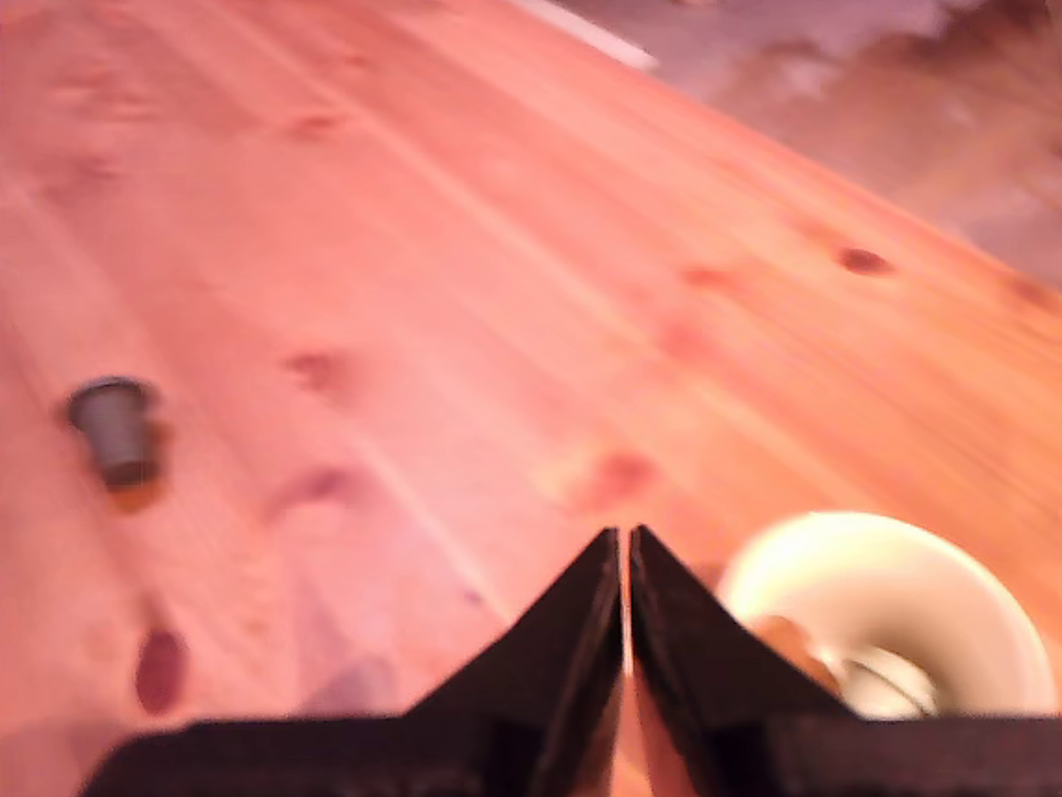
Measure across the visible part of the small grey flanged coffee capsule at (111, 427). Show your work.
Real size ≈ 4.6 cm
Endpoints: (109, 377), (115, 487)
Size in the image = √((115 − 109)² + (487 − 377)²) = 110 px
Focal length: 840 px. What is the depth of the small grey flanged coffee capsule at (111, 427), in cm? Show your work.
Depth = focal length × real size / size in the image = 840 × 4.6 / 110 = 35.1 cm
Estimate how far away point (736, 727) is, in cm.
6.3
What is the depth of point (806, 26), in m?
2.085
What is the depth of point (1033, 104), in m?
1.820
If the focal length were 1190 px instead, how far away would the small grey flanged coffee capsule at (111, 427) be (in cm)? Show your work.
Depth = focal length × real size / size in the image = 1190 × 4.6 / 110 = 49.8 cm
